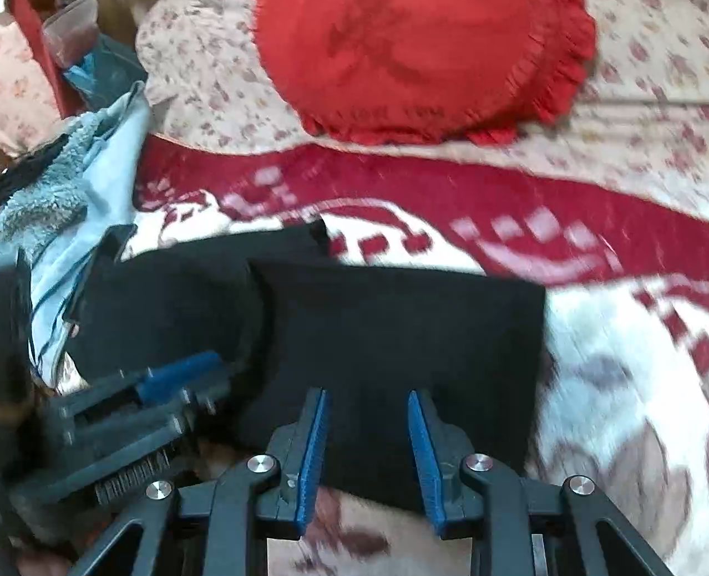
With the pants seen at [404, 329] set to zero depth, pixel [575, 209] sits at 4cm.
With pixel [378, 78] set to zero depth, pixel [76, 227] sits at 6cm.
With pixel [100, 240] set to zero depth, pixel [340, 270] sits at -21cm.
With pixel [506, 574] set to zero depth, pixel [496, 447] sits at 10cm.
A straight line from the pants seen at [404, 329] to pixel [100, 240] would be 48cm long.
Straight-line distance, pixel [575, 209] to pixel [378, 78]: 25cm.
